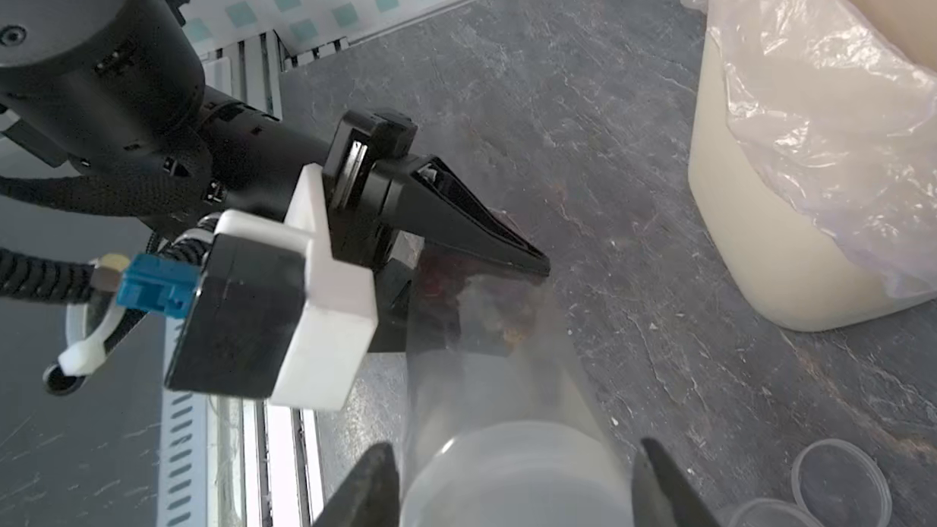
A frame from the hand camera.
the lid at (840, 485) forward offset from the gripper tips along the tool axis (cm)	16.4
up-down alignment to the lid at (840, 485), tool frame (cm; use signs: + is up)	-23.1
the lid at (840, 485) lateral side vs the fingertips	right
